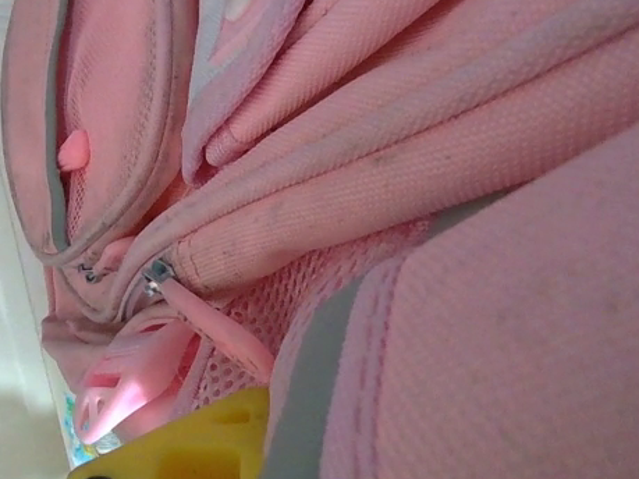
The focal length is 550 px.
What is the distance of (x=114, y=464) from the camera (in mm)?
65

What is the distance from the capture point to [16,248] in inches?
27.82

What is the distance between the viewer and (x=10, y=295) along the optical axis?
0.697 m

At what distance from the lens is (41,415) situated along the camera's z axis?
27.97 inches

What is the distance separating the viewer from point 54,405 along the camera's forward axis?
72.5 cm

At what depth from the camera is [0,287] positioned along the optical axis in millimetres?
690

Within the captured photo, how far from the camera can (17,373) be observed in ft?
2.279
